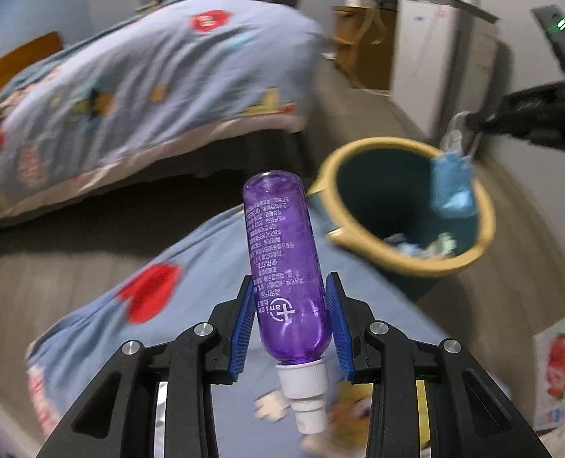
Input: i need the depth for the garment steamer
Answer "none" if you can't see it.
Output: none
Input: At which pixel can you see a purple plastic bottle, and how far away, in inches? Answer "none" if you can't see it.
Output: column 285, row 265, 4.3 in
